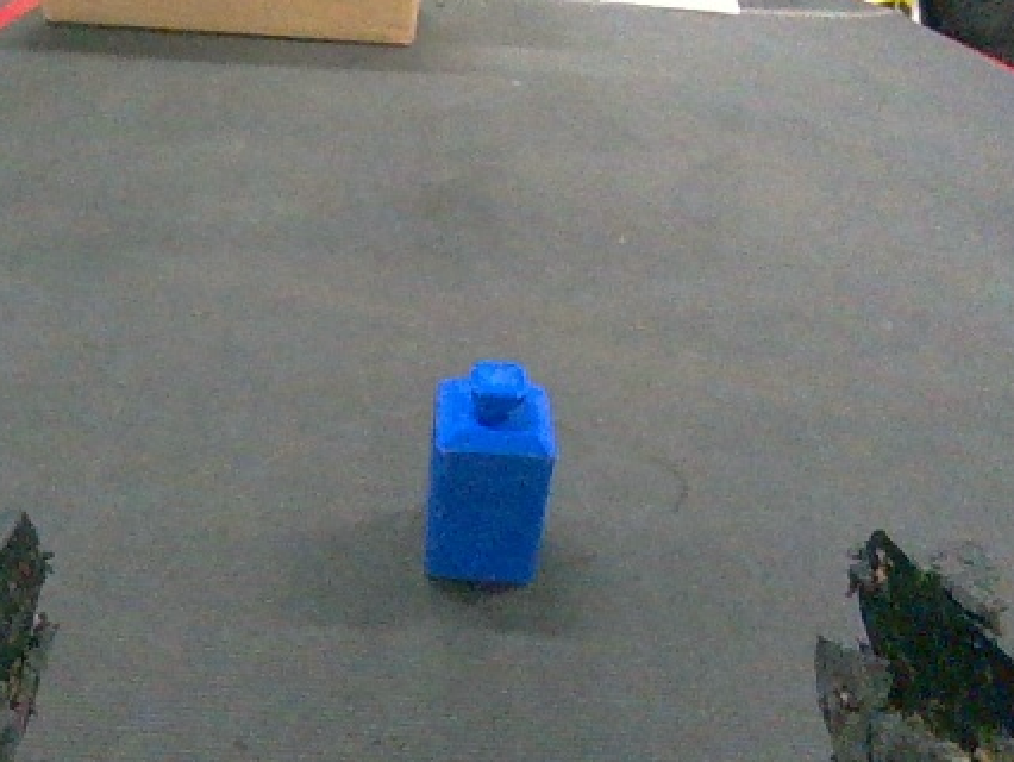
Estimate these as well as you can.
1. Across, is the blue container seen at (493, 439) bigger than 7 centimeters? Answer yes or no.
No
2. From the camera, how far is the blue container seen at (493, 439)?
36.8 centimeters
